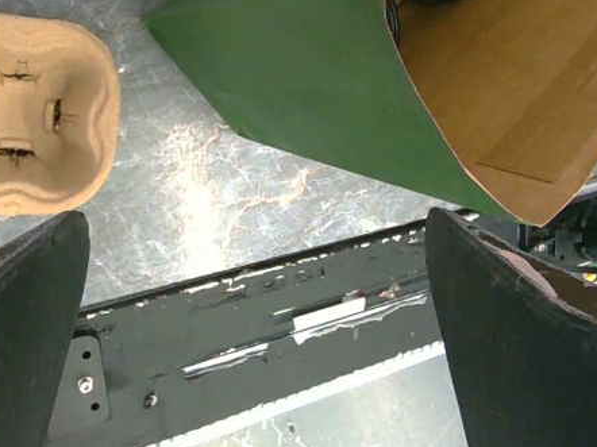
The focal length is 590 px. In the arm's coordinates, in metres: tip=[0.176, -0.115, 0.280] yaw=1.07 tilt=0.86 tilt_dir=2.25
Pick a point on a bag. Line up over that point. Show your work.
Bag: pixel (469, 118)
Going straight down, the gripper lands at: (116, 151)
Offset right in the picture: about 0.147 m
Offset up in the picture: about 0.020 m
Picture right, in the arm's axes = (cos(yaw), sin(yaw)) = (cos(1.07), sin(1.07)) = (0.480, 0.877)
Picture up, in the arm's axes = (-sin(yaw), cos(yaw)) = (-0.877, 0.480)
Move = offset right * picture right + offset up * picture up = 0.147 * (0.480, 0.877) + 0.020 * (-0.877, 0.480) = (0.053, 0.139) m
New position = tip + move = (0.176, -0.115) + (0.053, 0.139) = (0.229, 0.024) m
Distance to move = sqrt(0.053^2 + 0.139^2) = 0.149 m
Lined up before moving (within 0.02 m)? 0.149 >= 0.02, so no
